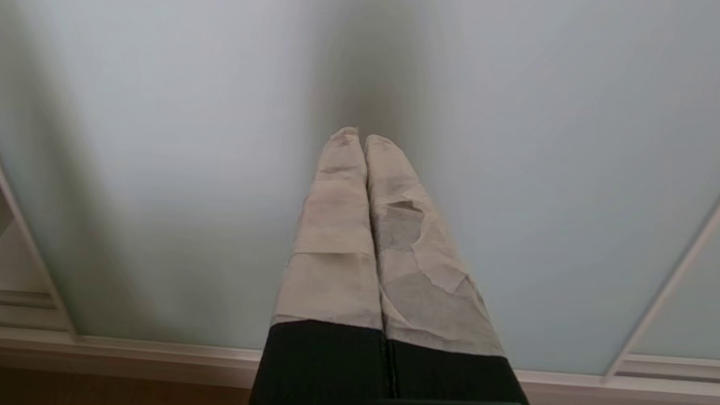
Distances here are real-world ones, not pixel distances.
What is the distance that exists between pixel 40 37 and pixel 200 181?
0.213 metres

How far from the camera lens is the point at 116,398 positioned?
0.778 meters

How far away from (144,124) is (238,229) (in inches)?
6.72

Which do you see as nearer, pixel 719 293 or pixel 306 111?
pixel 306 111

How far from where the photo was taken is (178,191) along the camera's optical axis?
0.580 m

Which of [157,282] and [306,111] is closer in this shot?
[306,111]

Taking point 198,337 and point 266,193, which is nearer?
point 266,193

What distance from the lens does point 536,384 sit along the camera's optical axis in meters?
0.837

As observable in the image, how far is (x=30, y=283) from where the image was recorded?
0.832m

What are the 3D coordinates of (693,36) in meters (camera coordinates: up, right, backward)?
(0.147, 0.292, -0.475)

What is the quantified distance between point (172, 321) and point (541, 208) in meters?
0.522

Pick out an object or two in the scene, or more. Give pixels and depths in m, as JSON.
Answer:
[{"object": "white bottom rail", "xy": [131, 353], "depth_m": 0.773}]

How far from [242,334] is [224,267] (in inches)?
5.77

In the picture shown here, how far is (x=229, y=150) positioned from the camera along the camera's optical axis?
1.789 ft

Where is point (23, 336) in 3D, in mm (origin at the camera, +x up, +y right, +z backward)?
(-210, -524, -769)

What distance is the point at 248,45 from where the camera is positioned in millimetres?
469

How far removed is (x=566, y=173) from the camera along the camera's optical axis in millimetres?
575

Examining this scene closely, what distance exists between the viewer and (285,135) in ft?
1.754
